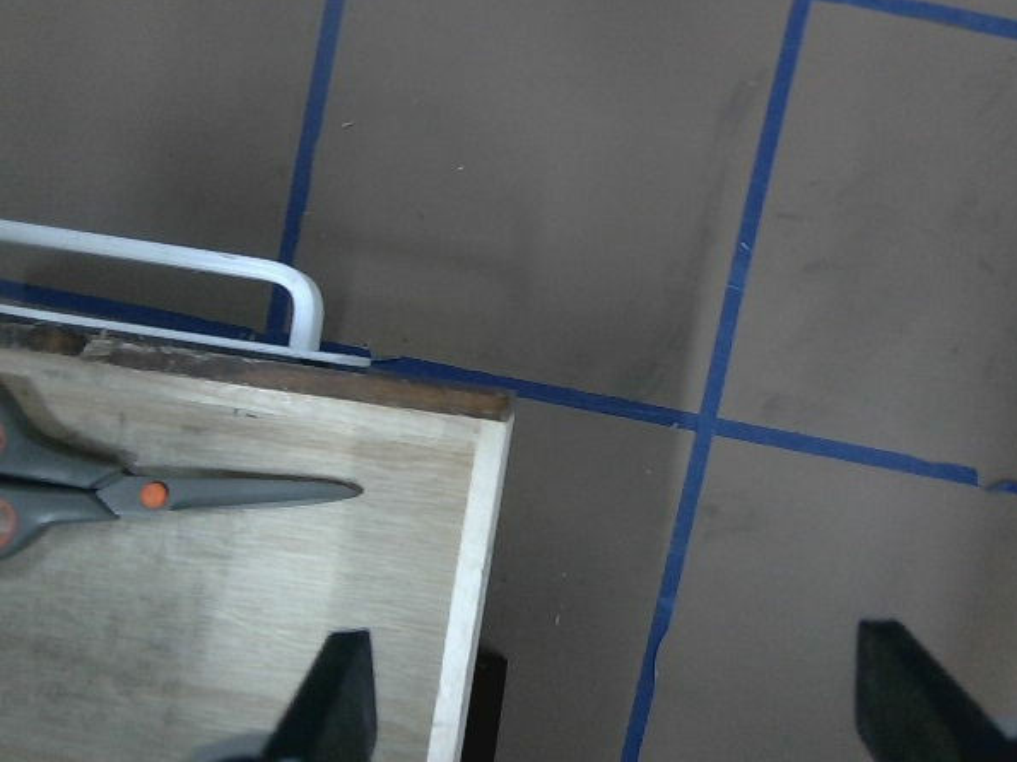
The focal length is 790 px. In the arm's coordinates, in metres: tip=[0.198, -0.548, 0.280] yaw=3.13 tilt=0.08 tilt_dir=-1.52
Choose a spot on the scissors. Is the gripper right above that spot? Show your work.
Scissors: at (55, 484)
Where the gripper would land: (579, 448)
Offset right in the image ≈ -0.213 m
Offset up in the image ≈ 0.006 m (measured in the arm's xy plane; from this camera angle, the point appears below the landing spot)
Image right, in the arm's axes = (cos(yaw), sin(yaw)) = (cos(3.13), sin(3.13)) = (-1.000, 0.012)
Image up, in the arm's axes = (-sin(yaw), cos(yaw)) = (-0.012, -1.000)
Move = offset right × image right + offset up × image up = -0.213 × (-1.000, 0.012) + 0.006 × (-0.012, -1.000) = (0.213, -0.009) m
Goal = tip + move = (0.198, -0.548) + (0.213, -0.009) = (0.411, -0.557) m
Length of the move = √(0.213² + (-0.009)²) = 0.213 m
Lined up (within 0.02 m)? 0.213 ≥ 0.02, so no
